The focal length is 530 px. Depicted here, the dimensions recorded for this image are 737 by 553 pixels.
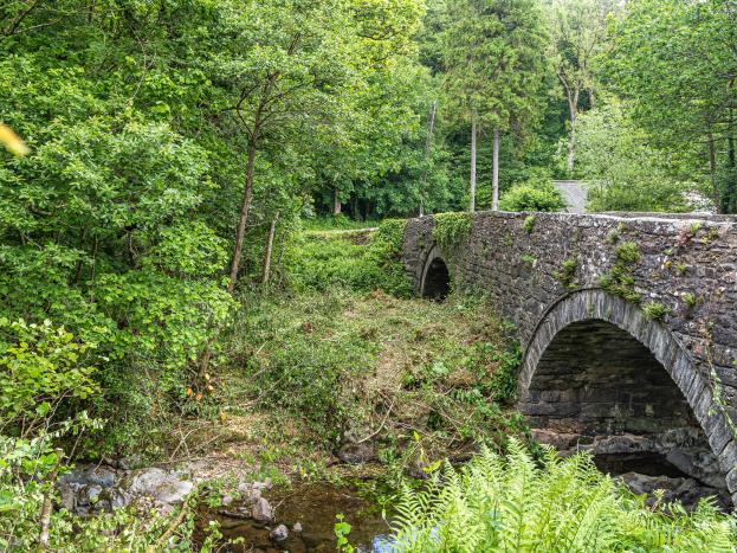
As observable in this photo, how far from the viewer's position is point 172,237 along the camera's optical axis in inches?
241

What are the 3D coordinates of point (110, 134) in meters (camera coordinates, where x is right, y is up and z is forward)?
(-2.72, 1.50, 5.62)

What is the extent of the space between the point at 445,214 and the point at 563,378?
6.84 metres

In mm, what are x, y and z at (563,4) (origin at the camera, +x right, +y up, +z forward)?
(14169, 19758, 38798)

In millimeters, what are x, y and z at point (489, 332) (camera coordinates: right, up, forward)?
(2249, -1037, 9961)

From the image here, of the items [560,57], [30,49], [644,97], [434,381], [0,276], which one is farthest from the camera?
[560,57]

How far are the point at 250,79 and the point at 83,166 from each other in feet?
11.3

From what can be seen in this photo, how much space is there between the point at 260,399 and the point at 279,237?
6.58 metres

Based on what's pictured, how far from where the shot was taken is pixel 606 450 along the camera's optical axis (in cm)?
851

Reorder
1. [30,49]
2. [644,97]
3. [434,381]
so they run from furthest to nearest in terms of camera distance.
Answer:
[644,97] > [434,381] > [30,49]

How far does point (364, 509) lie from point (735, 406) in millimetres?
4278

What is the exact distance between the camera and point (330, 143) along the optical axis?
9.76 meters

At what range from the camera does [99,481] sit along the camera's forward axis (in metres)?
6.57

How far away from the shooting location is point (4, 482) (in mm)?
3389

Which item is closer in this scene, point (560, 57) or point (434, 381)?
point (434, 381)

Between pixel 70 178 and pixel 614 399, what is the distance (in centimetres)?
828

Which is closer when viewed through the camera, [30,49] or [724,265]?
[724,265]

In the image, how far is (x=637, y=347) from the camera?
311 inches

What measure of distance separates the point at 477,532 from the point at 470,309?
8.12 m

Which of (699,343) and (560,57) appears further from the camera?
(560,57)

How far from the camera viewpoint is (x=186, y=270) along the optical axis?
6110 millimetres

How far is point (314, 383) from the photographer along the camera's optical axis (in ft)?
28.3

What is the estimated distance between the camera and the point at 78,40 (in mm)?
7619
